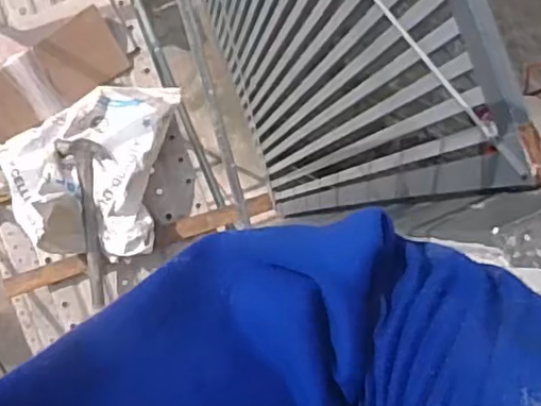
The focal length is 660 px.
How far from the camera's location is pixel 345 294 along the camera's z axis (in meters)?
0.23

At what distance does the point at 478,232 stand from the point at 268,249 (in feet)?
5.15

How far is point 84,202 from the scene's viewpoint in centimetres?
132.7

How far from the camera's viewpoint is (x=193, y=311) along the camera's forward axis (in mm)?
233

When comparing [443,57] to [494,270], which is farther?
[443,57]

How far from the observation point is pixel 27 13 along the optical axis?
1399 mm

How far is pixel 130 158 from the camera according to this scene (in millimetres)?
1318

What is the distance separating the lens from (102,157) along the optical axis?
131.7 centimetres

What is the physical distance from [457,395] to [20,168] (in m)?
1.24

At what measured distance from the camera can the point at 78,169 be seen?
52.03 inches

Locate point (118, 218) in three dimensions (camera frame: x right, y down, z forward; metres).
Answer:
(-0.303, 0.031, 1.301)

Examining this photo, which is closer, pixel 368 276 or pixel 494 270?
pixel 368 276

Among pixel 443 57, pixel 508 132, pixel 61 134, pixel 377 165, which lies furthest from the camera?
pixel 377 165

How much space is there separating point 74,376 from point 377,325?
0.342 feet

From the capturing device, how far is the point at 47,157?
1.32m

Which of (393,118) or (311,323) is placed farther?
(393,118)

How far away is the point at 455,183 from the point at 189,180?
108.5 centimetres

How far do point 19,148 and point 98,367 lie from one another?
1215mm

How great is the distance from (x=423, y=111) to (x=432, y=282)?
7.029ft

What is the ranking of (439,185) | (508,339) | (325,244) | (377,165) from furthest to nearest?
(377,165), (439,185), (325,244), (508,339)

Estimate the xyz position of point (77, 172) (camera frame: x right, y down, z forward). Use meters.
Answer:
(-0.393, -0.062, 1.321)

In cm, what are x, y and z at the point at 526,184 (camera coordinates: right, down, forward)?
(68.3, -5.0, 178.1)

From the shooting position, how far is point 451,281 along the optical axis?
0.25 m
